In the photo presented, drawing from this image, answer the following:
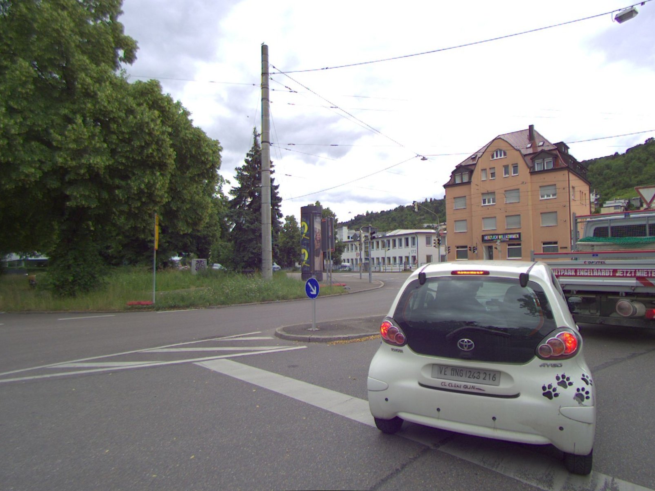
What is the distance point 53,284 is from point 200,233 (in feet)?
69.0

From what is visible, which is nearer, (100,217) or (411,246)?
(100,217)

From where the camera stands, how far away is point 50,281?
16.2 m

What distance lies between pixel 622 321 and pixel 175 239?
34.0m

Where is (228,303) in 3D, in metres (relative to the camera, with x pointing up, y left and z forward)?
(-2.15, 3.84, 15.62)

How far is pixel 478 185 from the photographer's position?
54073mm

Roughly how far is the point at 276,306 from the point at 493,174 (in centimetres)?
4716

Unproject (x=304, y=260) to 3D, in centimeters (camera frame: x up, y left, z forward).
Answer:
(-95, 149, 2653)

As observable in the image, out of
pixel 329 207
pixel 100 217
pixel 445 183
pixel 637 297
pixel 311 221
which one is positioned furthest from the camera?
pixel 329 207

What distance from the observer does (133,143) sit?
49.5ft

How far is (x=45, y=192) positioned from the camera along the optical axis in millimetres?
15847

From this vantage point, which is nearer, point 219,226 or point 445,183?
point 219,226

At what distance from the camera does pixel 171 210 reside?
1909cm

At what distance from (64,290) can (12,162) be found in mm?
5085

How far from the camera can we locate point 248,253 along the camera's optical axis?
3077 centimetres

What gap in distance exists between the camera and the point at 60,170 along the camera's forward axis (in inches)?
616

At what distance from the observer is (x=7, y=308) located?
15.0 meters

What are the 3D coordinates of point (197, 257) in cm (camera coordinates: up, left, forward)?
(-92, 1062, 3297)

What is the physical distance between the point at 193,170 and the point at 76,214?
5682 millimetres

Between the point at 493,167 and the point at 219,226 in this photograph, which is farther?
the point at 493,167

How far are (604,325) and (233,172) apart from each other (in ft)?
91.7

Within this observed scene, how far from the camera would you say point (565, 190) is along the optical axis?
4790cm

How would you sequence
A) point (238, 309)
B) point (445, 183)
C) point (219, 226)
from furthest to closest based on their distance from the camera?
point (445, 183), point (219, 226), point (238, 309)
